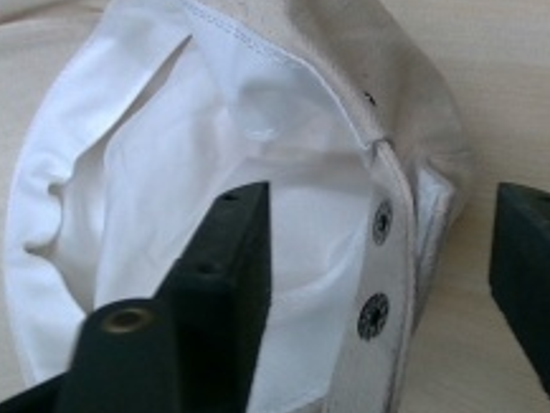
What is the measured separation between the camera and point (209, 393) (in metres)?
0.08

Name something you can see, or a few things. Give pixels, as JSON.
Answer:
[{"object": "snap strap", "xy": [376, 264]}]

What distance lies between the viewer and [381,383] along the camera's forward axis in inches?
3.78

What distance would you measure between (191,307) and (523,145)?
142 mm

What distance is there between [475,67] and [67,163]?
0.560ft

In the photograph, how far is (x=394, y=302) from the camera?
104 millimetres

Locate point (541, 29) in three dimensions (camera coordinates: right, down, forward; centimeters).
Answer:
(9.1, -6.0, 17.7)

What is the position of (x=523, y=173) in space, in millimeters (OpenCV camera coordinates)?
(83, -11, 176)

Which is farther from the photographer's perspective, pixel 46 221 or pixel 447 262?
pixel 46 221

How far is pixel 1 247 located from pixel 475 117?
0.21 metres

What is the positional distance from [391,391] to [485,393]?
0.324 ft

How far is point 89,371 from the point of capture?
63mm

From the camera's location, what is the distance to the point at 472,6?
18.8 centimetres

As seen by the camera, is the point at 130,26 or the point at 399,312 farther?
the point at 130,26

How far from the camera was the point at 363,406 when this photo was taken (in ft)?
0.32

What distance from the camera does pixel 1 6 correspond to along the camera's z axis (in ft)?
0.80

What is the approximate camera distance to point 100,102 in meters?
0.24

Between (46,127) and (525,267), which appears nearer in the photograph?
(525,267)
